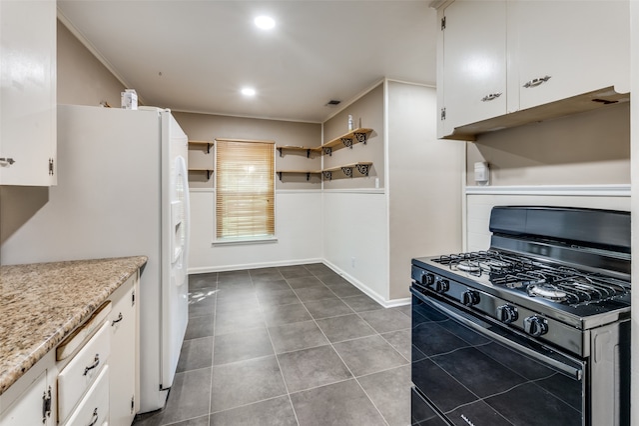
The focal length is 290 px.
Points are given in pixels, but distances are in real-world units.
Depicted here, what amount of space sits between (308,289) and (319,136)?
9.25 feet

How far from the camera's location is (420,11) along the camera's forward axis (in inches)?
84.0

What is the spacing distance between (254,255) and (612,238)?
4.43 metres

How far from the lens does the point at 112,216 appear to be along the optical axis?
63.7 inches

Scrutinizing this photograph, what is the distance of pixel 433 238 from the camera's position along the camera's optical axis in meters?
3.37

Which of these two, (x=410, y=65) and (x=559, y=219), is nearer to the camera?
(x=559, y=219)

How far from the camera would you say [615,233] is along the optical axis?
120 cm

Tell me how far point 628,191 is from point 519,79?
0.67m

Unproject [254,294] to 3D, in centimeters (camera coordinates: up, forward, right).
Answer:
(-103, 367, -83)

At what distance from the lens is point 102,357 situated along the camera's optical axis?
114cm

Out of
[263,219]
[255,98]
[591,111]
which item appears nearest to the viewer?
[591,111]

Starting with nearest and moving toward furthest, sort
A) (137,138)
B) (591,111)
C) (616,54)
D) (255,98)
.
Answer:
(616,54)
(591,111)
(137,138)
(255,98)

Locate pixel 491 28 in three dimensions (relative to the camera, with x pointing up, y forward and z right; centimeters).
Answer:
(99, 156, 93)

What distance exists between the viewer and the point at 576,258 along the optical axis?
132 cm

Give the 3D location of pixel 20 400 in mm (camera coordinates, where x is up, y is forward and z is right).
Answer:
(-444, 685, -709)

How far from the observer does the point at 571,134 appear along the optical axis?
1432mm

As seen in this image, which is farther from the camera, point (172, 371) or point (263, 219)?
point (263, 219)

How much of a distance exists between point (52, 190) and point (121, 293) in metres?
0.70

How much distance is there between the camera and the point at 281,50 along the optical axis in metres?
2.69

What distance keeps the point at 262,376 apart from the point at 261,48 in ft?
8.97

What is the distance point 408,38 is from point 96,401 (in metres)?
3.08

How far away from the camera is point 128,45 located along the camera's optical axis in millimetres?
2580

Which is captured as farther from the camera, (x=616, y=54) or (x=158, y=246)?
(x=158, y=246)
